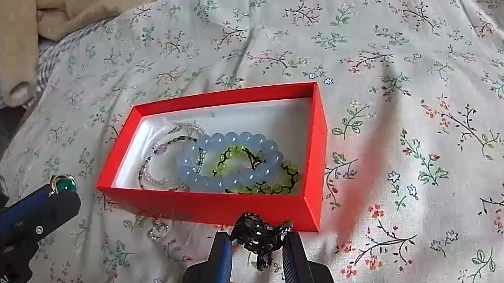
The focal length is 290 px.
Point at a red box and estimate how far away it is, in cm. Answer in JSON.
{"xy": [219, 209], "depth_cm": 19.3}
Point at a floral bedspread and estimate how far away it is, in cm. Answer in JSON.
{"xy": [496, 217], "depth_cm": 15.9}
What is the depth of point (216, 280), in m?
0.083
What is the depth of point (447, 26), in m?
0.289
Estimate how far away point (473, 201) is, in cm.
17.4
